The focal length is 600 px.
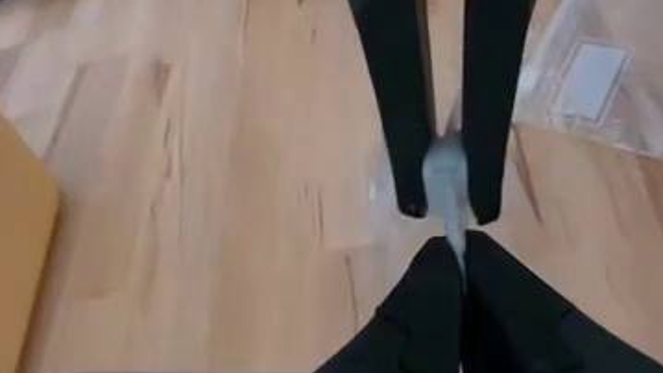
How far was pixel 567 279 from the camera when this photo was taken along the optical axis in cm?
24.5

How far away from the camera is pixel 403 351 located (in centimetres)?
6.4

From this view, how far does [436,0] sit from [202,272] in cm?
21.7

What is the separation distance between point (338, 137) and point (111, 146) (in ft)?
0.49

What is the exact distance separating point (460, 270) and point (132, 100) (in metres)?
0.36

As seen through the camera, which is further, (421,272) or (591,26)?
(591,26)

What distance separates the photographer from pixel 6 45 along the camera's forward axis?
50.0cm

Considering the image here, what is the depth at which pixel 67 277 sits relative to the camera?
336 mm

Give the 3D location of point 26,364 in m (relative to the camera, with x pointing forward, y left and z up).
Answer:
(0.311, 0.146, -0.086)

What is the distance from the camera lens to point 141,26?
18.00 inches

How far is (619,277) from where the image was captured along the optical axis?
23.8cm

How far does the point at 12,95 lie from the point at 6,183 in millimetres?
164

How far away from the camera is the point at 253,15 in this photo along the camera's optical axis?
423 mm

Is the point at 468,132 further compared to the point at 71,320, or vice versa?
the point at 71,320

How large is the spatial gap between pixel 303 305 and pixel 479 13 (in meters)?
0.20

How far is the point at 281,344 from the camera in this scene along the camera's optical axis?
27.2cm

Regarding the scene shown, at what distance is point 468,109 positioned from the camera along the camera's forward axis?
10.0cm

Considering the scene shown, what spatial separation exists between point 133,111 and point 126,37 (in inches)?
3.35

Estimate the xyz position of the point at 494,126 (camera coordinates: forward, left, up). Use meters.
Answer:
(0.100, -0.028, 0.010)

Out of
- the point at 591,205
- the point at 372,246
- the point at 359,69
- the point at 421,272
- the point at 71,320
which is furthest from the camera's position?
the point at 359,69

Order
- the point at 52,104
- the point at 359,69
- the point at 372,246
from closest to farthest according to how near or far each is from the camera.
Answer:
1. the point at 372,246
2. the point at 359,69
3. the point at 52,104

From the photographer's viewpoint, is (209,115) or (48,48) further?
(48,48)

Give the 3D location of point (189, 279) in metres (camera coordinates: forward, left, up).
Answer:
(0.309, 0.069, -0.046)
